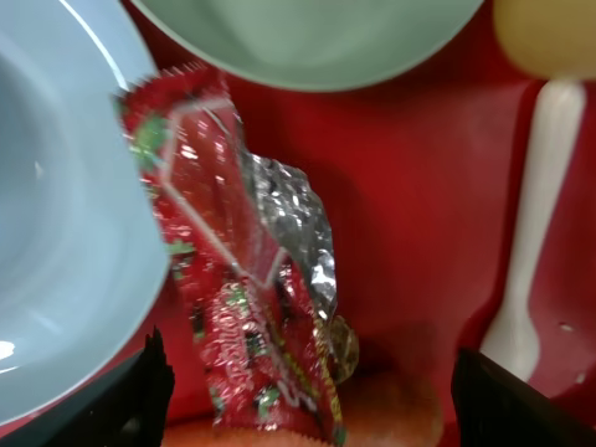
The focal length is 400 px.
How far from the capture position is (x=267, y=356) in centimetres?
13.7

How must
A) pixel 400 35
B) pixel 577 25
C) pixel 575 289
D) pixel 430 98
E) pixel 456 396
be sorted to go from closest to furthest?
1. pixel 456 396
2. pixel 577 25
3. pixel 400 35
4. pixel 430 98
5. pixel 575 289

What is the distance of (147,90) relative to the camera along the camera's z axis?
0.381 feet

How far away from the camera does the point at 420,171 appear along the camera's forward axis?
6.73 inches

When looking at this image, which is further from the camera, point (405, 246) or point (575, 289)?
point (575, 289)

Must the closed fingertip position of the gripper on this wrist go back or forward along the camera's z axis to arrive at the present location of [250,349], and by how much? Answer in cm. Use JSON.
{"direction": "forward", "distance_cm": 4.3}

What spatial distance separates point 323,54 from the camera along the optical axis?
6.07 inches

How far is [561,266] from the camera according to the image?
193mm

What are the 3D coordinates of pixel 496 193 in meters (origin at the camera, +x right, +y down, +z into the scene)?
(0.090, -0.014, 0.179)

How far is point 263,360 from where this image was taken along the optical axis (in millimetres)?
138

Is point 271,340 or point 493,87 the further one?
point 493,87

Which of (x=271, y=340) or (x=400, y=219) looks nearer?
(x=271, y=340)

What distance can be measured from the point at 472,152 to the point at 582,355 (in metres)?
0.13

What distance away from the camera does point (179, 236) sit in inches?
5.14

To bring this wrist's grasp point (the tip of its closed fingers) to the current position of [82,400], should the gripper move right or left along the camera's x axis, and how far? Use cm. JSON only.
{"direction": "left", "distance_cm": 3.8}

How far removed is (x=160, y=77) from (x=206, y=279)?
2.51 inches

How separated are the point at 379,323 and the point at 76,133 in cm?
14.5

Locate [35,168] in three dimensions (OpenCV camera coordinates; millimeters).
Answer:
(-94, -20, 147)

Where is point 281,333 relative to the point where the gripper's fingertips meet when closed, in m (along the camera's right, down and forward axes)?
(-0.008, 0.001, 0.035)

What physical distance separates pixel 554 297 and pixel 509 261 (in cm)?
3.5

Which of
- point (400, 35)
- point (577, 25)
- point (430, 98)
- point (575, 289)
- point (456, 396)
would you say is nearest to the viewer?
point (456, 396)

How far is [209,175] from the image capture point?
12.4 cm

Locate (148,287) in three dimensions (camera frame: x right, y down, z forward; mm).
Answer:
(-56, 24, 152)

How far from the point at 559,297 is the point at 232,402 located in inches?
6.52

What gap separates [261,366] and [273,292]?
0.03m

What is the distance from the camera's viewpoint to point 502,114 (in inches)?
6.74

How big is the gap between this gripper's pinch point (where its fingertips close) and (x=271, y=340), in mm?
40
